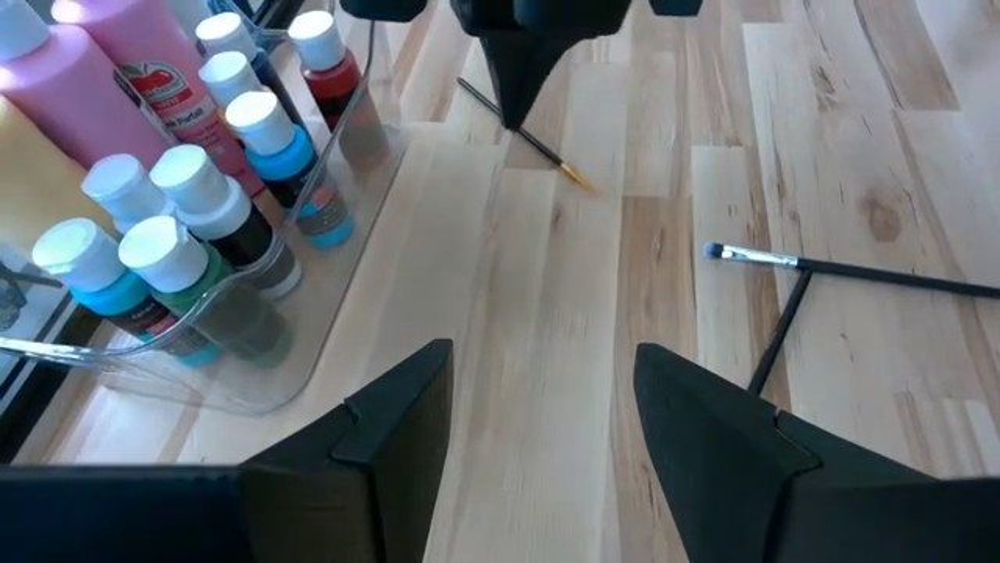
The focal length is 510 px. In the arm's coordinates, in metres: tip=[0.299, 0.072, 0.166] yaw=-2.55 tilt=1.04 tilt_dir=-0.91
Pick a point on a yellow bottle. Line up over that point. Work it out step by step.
Yellow bottle: at (42, 197)
Spot straight below the gripper: (568, 540)
Error right in the picture ≈ -0.220 m
Error up in the picture ≈ 0.119 m
Picture right, in the arm's axes = (cos(yaw), sin(yaw)) = (cos(-2.55), sin(-2.55)) = (-0.830, -0.558)
Picture up, in the arm's axes = (-sin(yaw), cos(yaw)) = (0.558, -0.830)
Move = error right · picture right + error up · picture up = -0.220 · (-0.830, -0.558) + 0.119 · (0.558, -0.830) = (0.249, 0.024) m
Goal = tip + move = (0.299, 0.072) + (0.249, 0.024) = (0.548, 0.096) m
Distance to move = √(0.249² + 0.024²) = 0.250 m
Lined up already (within 0.02 m)? 0.250 ≥ 0.02, so no
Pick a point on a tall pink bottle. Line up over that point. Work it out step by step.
Tall pink bottle: at (64, 85)
Spot straight below the gripper: (568, 540)
Error right in the picture ≈ -0.209 m
Error up in the picture ≈ 0.161 m
Picture right, in the arm's axes = (cos(yaw), sin(yaw)) = (cos(-2.55), sin(-2.55)) = (-0.830, -0.558)
Picture up, in the arm's axes = (-sin(yaw), cos(yaw)) = (0.558, -0.830)
Move = error right · picture right + error up · picture up = -0.209 · (-0.830, -0.558) + 0.161 · (0.558, -0.830) = (0.263, -0.017) m
Goal = tip + move = (0.299, 0.072) + (0.263, -0.017) = (0.562, 0.055) m
Distance to move = √(0.263² + (-0.017)²) = 0.264 m
Lined up already (within 0.02 m)? 0.264 ≥ 0.02, so no
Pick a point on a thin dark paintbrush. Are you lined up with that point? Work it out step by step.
Thin dark paintbrush: at (547, 150)
Spot straight below the gripper: (568, 540)
Error right in the picture ≈ 0.007 m, after correcting for the viewing angle (in raw pixels, the point is left of the landing spot)
Error up in the picture ≈ 0.242 m
Picture right, in the arm's axes = (cos(yaw), sin(yaw)) = (cos(-2.55), sin(-2.55)) = (-0.830, -0.558)
Picture up, in the arm's axes = (-sin(yaw), cos(yaw)) = (0.558, -0.830)
Move = error right · picture right + error up · picture up = 0.007 · (-0.830, -0.558) + 0.242 · (0.558, -0.830) = (0.129, -0.205) m
Goal = tip + move = (0.299, 0.072) + (0.129, -0.205) = (0.428, -0.133) m
Distance to move = √(0.129² + (-0.205)²) = 0.242 m
Lined up (within 0.02 m)? 0.242 ≥ 0.02, so no
